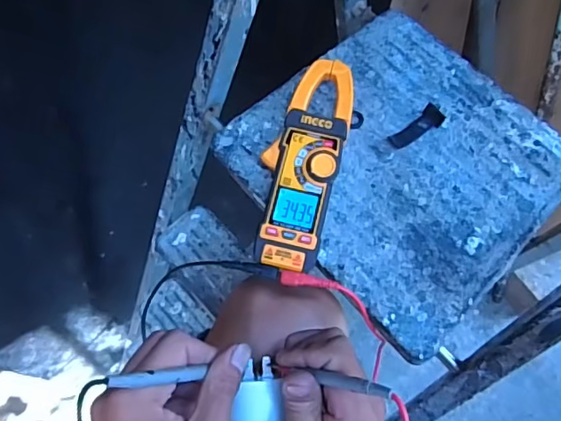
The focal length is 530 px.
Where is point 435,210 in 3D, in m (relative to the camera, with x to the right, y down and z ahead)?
(0.136, -0.001, 0.454)

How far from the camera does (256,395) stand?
392 millimetres

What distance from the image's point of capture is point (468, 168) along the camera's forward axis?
46.7 cm

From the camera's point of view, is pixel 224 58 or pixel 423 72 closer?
pixel 224 58

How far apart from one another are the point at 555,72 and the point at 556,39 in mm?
63

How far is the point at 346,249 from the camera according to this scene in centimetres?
44.6

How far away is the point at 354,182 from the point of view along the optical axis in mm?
464

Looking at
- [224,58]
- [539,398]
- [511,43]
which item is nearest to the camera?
[224,58]

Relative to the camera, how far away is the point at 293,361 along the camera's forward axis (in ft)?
1.237

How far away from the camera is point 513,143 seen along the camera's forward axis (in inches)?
18.63

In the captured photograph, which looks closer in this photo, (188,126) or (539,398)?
(188,126)

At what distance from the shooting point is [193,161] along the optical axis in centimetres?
55.5

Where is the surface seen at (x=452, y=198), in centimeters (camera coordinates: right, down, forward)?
(15.3, -1.2, 45.8)

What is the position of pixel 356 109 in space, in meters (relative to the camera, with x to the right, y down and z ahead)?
(0.073, -0.096, 0.486)

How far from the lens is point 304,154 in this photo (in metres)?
0.437

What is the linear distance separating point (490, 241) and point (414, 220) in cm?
6.6

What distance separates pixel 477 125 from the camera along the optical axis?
0.481m

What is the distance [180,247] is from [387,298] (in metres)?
0.312

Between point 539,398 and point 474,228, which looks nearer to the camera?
point 474,228

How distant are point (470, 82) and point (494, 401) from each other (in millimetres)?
1147

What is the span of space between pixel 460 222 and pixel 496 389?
3.717ft

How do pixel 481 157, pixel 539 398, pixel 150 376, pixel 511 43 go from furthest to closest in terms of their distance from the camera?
pixel 539 398 > pixel 511 43 > pixel 481 157 > pixel 150 376

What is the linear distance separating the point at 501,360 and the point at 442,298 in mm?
75
